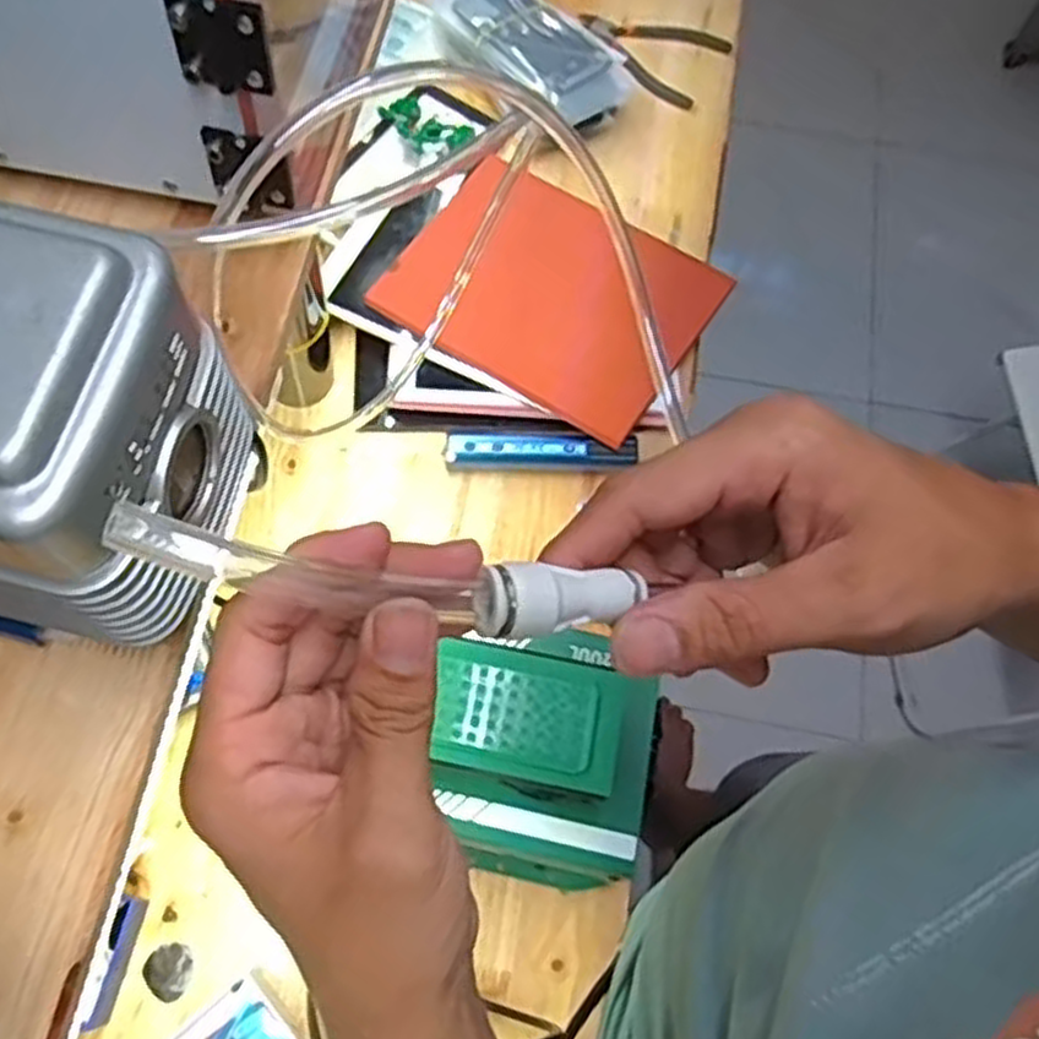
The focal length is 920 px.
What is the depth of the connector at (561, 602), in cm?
24.2
